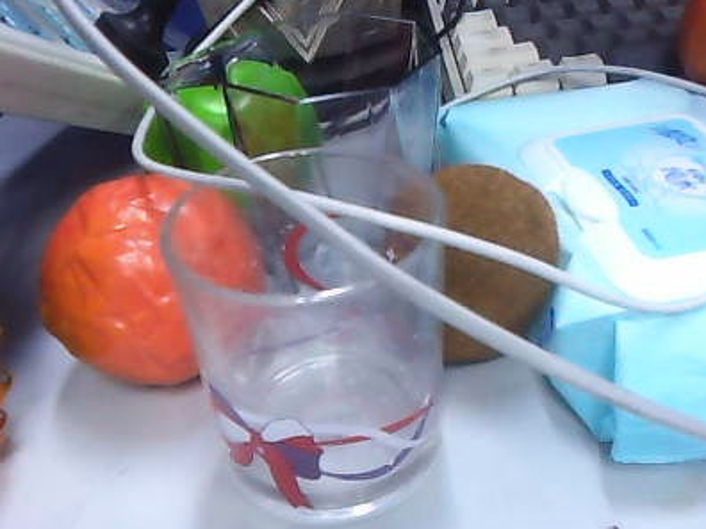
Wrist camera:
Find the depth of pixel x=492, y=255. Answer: Estimated at 22.2 centimeters.
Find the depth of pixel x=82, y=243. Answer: Estimated at 26.6 centimeters.
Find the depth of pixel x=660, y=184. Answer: Estimated at 30.8 centimeters.
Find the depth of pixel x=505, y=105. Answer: Estimated at 37.4 centimeters.
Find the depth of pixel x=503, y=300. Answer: Estimated at 26.5 centimeters.
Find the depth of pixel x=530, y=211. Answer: Estimated at 26.9 centimeters.
